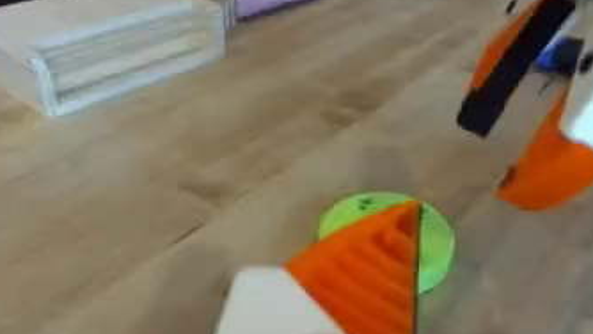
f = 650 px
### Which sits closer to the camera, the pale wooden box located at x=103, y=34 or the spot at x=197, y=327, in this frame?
The spot at x=197, y=327

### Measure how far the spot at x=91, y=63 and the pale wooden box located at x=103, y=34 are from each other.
Approximately 28 mm

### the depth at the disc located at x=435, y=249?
Approximately 402 mm

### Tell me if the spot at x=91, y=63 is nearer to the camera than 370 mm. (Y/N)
N

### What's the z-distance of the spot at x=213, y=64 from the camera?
Approximately 670 mm

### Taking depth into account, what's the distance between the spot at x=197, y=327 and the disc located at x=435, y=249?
Approximately 151 mm

